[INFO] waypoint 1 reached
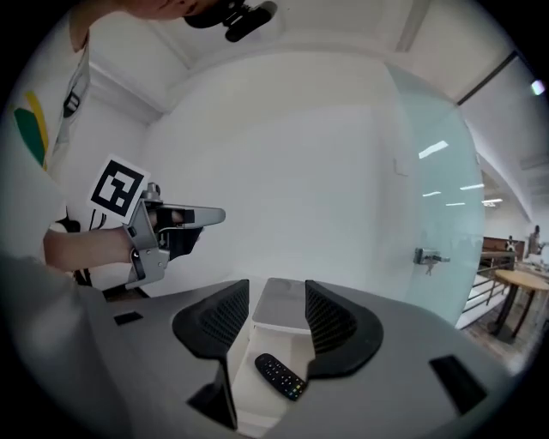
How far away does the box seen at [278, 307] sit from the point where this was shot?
It's roughly 33.3cm from the lens.
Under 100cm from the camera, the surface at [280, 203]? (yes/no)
yes
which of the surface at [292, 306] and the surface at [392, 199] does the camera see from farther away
The surface at [392, 199], it's more distant.
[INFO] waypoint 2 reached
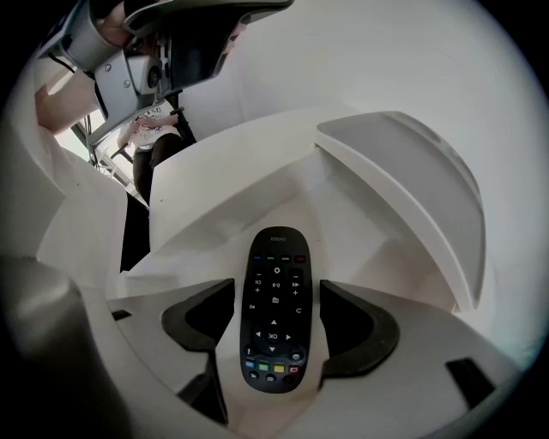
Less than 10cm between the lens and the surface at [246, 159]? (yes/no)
no
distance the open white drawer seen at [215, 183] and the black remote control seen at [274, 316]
It's about 17.9cm.
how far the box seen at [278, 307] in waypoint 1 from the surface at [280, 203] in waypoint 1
44.9cm
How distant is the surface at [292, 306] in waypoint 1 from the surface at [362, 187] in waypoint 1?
Looks like 59.8cm.
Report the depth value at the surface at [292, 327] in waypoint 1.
Around 25.5cm.
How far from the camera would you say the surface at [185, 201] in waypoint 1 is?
That's 76.0cm.
